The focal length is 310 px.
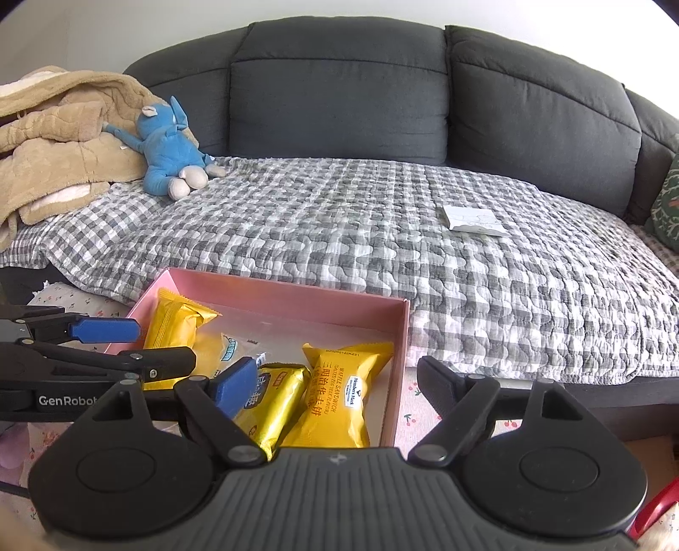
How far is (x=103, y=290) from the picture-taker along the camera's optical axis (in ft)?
1.137

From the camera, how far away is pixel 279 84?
66.0cm

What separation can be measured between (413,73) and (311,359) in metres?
0.725

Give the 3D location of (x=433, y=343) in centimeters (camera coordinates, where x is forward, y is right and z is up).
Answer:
(27.9, 9.0, -5.2)

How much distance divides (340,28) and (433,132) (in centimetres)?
38.6

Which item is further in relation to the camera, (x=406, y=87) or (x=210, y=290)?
(x=406, y=87)

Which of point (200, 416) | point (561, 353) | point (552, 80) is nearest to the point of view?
point (200, 416)

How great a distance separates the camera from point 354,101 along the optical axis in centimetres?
64.6

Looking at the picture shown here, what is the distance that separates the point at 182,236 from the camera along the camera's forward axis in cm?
38.5

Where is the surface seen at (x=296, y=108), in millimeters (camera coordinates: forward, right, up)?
(667, -94, 431)

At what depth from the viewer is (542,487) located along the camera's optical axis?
39 mm

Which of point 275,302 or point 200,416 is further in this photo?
point 275,302

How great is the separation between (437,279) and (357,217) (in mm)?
144

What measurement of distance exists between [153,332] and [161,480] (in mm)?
237

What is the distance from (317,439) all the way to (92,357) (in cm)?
13.8

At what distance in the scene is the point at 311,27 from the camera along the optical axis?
63.8 cm

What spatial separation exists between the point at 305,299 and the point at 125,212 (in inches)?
18.17

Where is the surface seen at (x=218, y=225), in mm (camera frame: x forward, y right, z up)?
(402, -159, 85)

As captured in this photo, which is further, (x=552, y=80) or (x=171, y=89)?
(x=171, y=89)

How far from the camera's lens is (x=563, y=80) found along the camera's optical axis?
51.1 cm

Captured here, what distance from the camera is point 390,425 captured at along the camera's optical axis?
7.46 inches

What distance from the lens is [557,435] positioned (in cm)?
5.3

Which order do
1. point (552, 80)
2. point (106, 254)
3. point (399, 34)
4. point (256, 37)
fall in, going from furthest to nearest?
1. point (256, 37)
2. point (399, 34)
3. point (552, 80)
4. point (106, 254)
